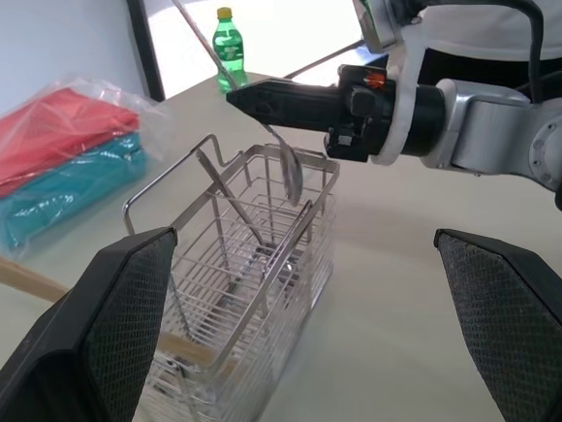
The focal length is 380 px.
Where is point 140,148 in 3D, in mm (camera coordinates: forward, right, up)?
(533, -198, 87)

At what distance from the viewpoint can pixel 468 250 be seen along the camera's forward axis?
87mm

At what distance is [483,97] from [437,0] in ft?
0.220

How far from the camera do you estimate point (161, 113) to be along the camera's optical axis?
57.5cm

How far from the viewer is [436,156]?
0.850 ft

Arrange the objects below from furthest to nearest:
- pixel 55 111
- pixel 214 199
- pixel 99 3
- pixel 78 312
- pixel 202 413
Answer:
pixel 99 3 > pixel 55 111 > pixel 214 199 > pixel 202 413 > pixel 78 312

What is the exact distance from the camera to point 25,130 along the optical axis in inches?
19.12

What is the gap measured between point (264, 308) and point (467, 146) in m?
0.166

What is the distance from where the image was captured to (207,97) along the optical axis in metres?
0.771

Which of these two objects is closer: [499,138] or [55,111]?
[499,138]

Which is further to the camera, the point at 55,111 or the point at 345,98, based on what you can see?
the point at 55,111

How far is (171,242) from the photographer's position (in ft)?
0.320

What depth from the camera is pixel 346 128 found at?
0.827 ft

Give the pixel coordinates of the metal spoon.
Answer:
(290, 167)

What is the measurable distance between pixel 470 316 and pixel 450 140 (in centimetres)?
18.9

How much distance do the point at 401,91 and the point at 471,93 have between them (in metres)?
0.046

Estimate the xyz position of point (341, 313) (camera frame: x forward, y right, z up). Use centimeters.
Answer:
(35.6, 5.6, -9.6)

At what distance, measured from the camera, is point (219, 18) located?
0.722 meters
